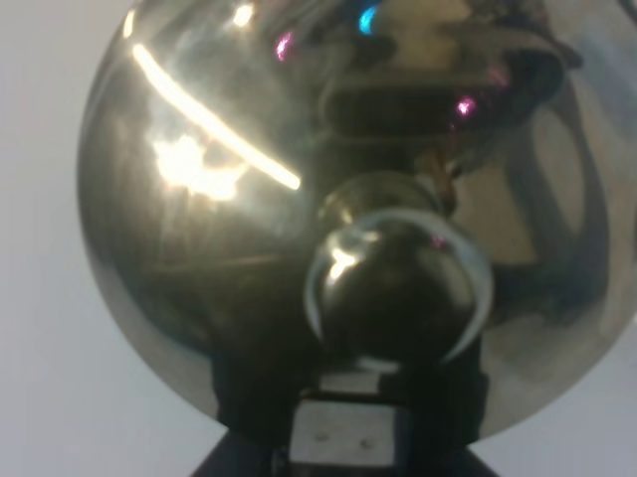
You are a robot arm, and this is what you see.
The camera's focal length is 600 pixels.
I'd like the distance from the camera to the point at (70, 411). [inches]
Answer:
12.0 inches.
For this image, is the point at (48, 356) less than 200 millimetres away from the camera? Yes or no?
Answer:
No.
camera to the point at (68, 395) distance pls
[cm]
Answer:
30.5 centimetres.
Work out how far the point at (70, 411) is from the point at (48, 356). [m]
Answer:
0.030 metres.
